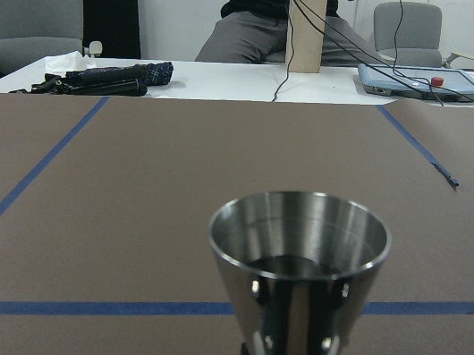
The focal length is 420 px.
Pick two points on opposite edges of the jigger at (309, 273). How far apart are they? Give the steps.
True size ≈ 6.1 cm
Opposite edges: (220, 273), (376, 273)
Size in pixels = 376 − 220 = 156 px
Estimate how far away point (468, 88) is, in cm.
102.3
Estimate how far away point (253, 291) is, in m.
0.155
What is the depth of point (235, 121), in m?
0.545
